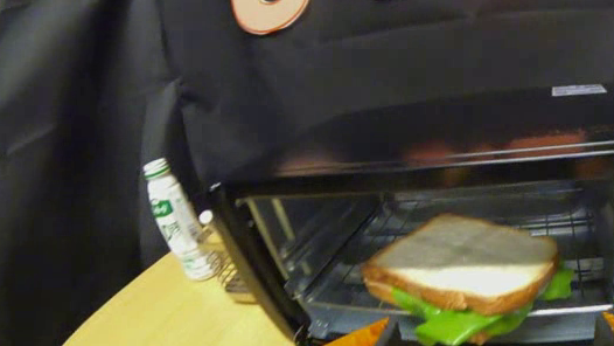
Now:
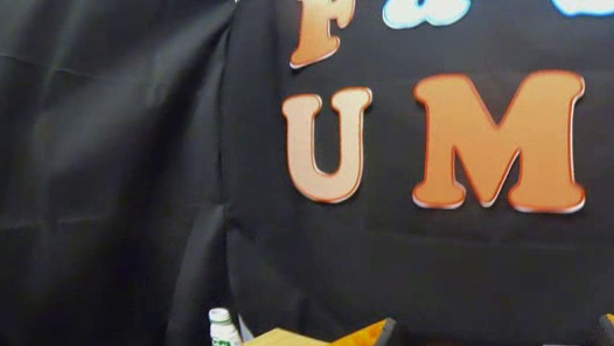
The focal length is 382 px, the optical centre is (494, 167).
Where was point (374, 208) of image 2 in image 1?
[328, 19]
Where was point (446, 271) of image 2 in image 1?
[421, 69]
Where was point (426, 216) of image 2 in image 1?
[387, 8]
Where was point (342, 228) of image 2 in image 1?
[296, 52]
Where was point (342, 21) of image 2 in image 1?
out of view
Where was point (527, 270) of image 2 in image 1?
[514, 52]
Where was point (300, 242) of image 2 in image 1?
[257, 85]
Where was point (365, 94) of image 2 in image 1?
out of view
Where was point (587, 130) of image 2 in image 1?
out of view
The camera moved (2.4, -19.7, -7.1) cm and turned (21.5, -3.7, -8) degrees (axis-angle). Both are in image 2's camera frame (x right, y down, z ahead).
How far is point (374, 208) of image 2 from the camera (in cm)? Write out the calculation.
In image 1: (328, 19)
Lens distortion: too large to triangulate
Estimated depth ~ 76.8 cm
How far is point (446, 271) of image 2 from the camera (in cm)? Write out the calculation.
In image 1: (421, 69)
Lens distortion: too large to triangulate
Estimated depth ~ 72.7 cm
